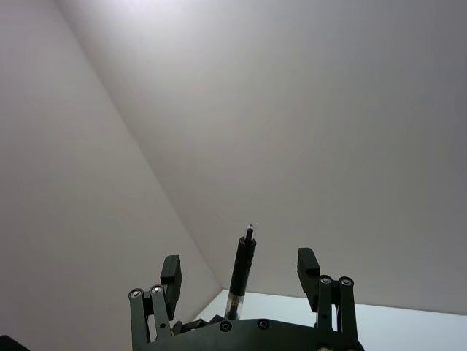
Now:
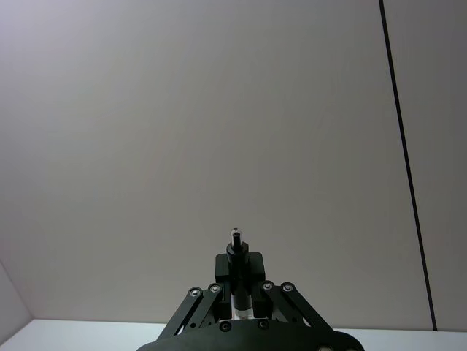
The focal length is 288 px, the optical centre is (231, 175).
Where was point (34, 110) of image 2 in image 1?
[202, 116]
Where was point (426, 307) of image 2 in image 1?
out of view
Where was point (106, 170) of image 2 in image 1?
[260, 161]
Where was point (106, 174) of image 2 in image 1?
[260, 164]
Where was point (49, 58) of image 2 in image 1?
[213, 73]
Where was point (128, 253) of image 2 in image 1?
[280, 232]
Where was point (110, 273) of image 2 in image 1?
[264, 248]
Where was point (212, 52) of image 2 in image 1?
[362, 41]
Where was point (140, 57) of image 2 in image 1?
[289, 59]
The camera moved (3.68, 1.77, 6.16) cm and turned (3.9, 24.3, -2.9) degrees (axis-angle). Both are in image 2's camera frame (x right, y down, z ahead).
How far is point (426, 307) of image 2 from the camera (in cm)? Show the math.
In image 1: out of view, so can't triangulate
Estimated depth ≈ 45.4 cm
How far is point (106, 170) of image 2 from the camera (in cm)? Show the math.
In image 1: (260, 161)
Lens distortion: small
Corrected for the turn = (260, 161) rotated by (-3.9, -24.3, 2.9) degrees = (135, 179)
Parallax in x = 135 - 106 = 29 px
Pixels from centre = 135 - 231 = -96 px
Depth = (focal length × move right - pixels from centre × move ahead) / parallax = (288 × 3.68 - (-96) × 6.16) / 29 = (1059.84 - (-591.36)) / 29 = 1651.2 / 29 = 56.9 cm
